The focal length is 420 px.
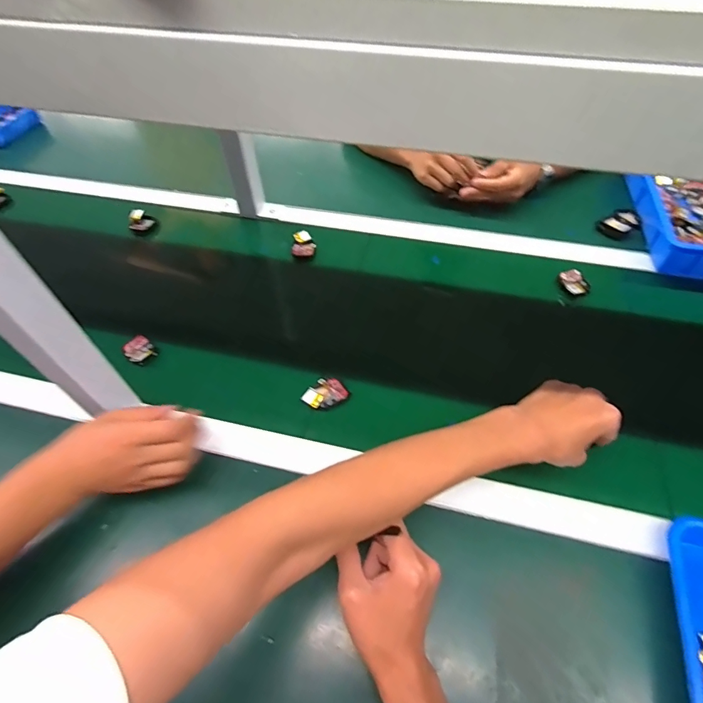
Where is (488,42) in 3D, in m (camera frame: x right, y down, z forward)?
(0.053, -0.120, 0.162)

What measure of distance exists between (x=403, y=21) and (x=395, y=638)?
1.301 feet

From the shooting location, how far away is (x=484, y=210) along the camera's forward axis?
82.8cm

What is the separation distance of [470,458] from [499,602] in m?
0.167

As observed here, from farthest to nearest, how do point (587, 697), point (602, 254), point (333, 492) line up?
point (602, 254) > point (587, 697) > point (333, 492)

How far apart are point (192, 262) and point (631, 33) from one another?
1.484 m

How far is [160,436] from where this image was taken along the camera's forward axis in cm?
41.6

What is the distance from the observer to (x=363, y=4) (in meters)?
0.167

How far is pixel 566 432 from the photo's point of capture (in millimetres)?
388

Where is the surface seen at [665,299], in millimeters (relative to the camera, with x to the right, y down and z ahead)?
(474, -79, 628)

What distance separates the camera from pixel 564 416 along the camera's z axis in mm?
394

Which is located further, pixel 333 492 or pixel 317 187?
pixel 317 187

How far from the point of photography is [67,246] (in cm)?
99.3

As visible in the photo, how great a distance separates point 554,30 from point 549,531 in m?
0.428

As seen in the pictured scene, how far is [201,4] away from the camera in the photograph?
174 millimetres

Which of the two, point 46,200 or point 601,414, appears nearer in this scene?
point 601,414

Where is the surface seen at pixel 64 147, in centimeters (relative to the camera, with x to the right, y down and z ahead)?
(-73.1, -51.9, 105.9)

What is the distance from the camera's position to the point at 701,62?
0.503 ft

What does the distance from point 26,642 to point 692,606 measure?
19.58 inches

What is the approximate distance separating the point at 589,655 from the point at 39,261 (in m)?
1.203

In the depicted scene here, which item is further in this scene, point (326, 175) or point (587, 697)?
point (326, 175)

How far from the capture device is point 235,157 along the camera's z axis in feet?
2.246

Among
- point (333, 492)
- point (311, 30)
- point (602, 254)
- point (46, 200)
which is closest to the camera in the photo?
point (311, 30)
